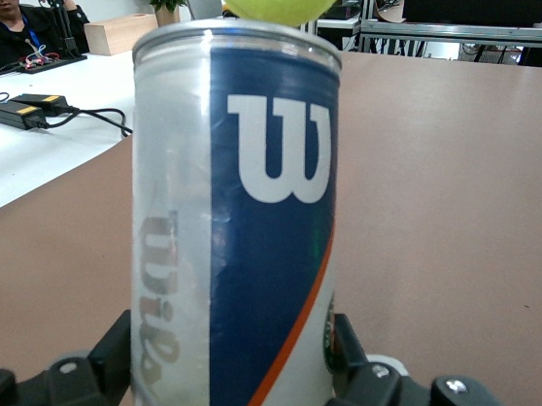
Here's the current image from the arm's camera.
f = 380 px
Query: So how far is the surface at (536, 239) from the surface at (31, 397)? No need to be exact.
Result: 45 cm
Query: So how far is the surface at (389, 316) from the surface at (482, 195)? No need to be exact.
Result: 24 cm
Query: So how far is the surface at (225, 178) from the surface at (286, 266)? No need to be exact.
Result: 3 cm
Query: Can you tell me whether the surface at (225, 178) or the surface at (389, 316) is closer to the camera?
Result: The surface at (225, 178)
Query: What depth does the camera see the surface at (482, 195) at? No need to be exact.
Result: 46 cm
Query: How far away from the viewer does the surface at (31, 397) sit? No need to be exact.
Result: 10 cm
